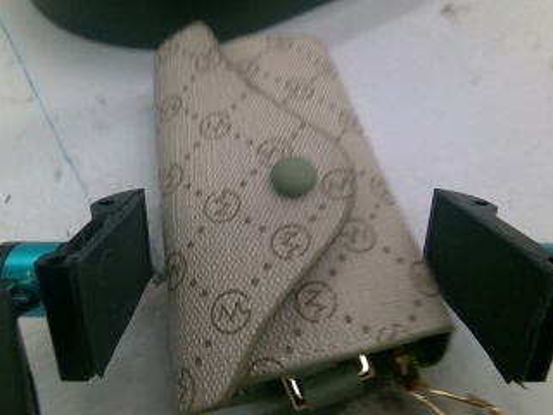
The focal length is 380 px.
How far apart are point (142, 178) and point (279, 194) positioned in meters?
0.056

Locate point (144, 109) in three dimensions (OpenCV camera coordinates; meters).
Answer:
(-0.049, -0.036, 0.136)

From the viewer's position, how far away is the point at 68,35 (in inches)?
6.09

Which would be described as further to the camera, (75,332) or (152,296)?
(152,296)

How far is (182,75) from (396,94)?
8.3 cm

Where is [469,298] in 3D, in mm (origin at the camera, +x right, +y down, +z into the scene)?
(40, 19, 81)

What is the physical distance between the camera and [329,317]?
0.255 feet

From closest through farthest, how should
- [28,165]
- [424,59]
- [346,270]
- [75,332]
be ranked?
[75,332] → [346,270] → [28,165] → [424,59]

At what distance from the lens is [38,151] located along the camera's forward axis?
124mm

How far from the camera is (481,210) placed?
82 millimetres

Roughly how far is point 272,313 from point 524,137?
0.121 m

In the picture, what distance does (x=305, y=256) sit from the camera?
79 millimetres

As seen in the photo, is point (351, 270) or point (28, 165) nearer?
point (351, 270)

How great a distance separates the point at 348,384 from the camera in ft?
0.266

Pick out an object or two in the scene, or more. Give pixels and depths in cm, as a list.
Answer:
- beige key pouch (280, 234): 8.2 cm

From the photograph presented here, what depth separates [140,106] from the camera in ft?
0.448

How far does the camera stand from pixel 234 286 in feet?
0.255
